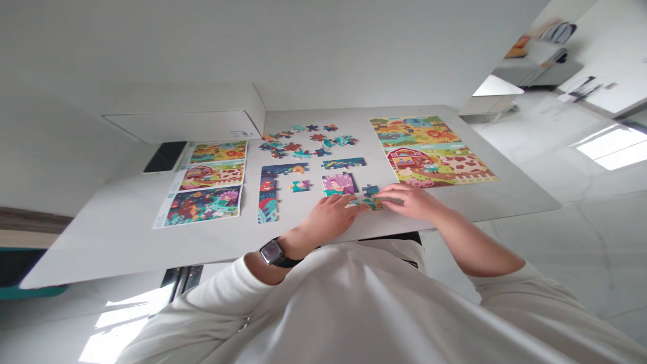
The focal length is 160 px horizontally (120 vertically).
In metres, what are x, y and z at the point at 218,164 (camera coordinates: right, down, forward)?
(-0.311, -0.070, 0.555)

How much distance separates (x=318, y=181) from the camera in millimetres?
477

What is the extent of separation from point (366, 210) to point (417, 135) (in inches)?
18.02

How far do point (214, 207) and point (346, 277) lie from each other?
382mm

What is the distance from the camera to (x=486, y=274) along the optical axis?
253mm

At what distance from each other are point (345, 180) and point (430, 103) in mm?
712

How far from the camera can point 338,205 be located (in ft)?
1.095

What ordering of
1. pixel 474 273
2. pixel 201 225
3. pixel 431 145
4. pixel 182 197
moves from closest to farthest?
pixel 474 273
pixel 201 225
pixel 182 197
pixel 431 145

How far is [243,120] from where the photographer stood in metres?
0.578

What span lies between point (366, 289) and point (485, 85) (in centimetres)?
241.9

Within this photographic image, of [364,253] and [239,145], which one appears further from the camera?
[239,145]

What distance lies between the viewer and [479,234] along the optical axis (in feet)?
0.871

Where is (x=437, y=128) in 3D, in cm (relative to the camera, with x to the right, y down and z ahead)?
(46.2, -28.5, 60.4)

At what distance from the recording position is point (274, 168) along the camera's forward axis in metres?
0.523

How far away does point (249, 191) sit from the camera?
47.4cm

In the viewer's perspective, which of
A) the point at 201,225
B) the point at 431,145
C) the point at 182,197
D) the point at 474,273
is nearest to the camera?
the point at 474,273

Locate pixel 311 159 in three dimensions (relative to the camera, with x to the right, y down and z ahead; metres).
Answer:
(-0.034, -0.093, 0.538)

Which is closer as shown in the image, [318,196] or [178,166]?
[318,196]

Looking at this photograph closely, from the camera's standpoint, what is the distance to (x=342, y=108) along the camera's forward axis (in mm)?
754

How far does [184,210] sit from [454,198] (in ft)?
2.321

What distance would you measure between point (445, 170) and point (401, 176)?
0.514ft

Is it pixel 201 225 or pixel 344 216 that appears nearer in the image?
pixel 344 216

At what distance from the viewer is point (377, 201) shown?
41.5 cm
